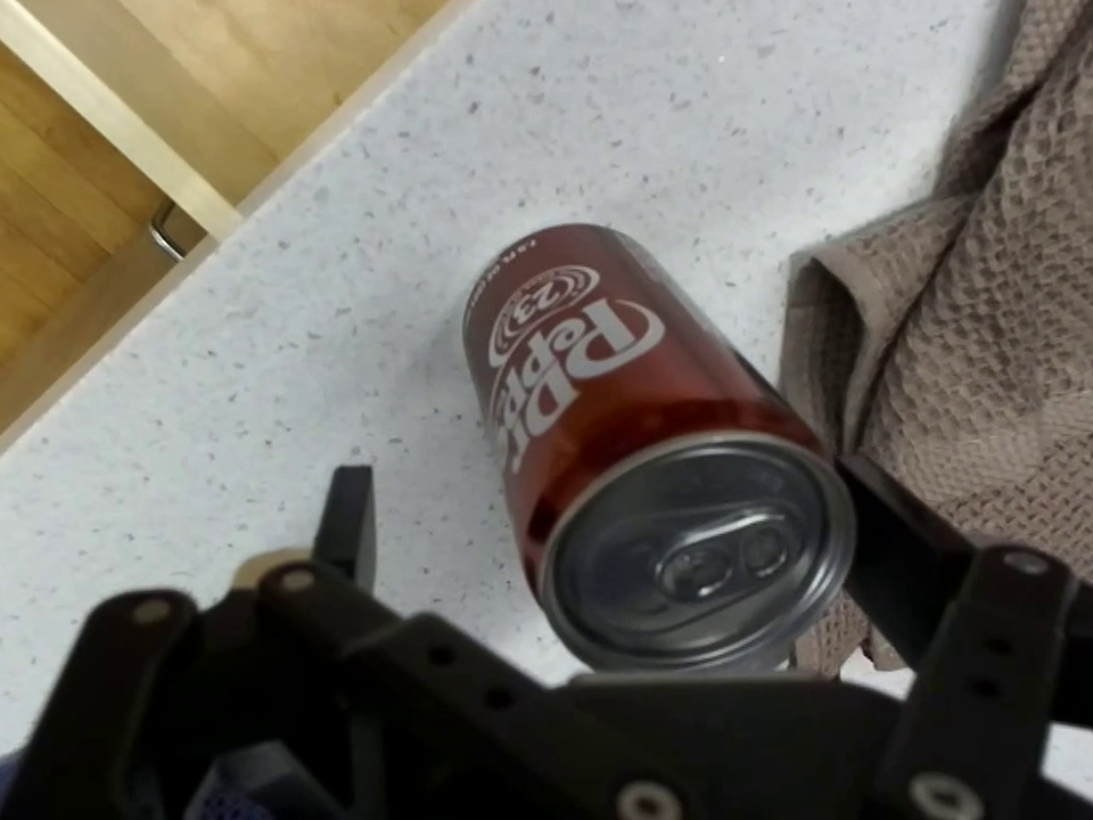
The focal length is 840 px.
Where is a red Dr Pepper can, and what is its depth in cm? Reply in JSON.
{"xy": [674, 488], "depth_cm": 13.2}
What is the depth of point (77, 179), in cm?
103.6
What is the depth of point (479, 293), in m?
0.21
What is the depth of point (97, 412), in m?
0.23
